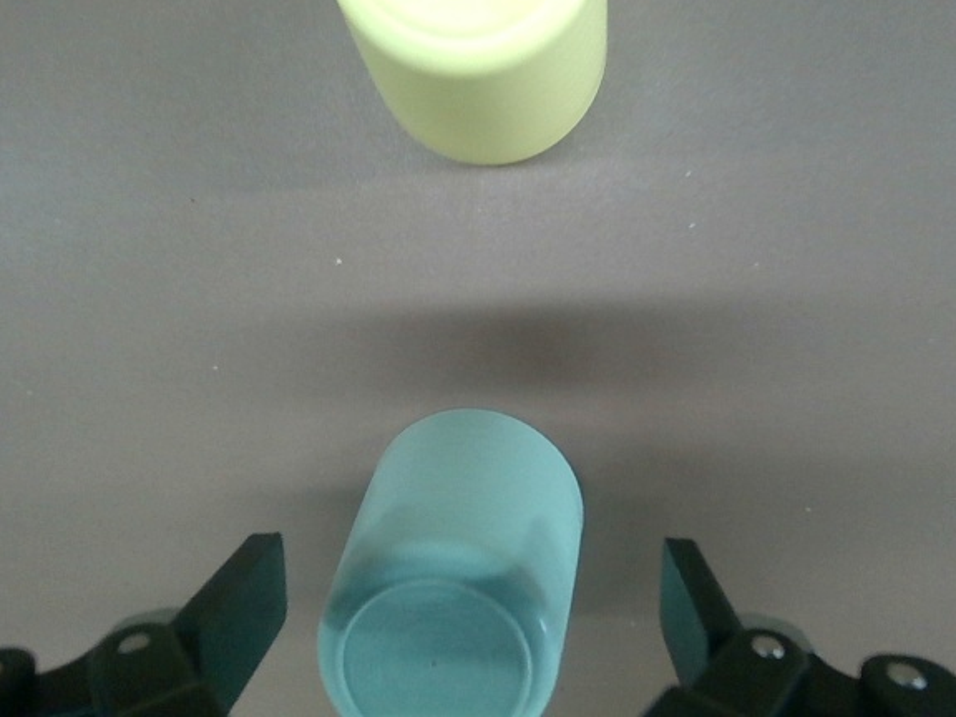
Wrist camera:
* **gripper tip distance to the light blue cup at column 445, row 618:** 2.6 cm
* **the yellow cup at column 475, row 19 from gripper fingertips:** 12.5 cm
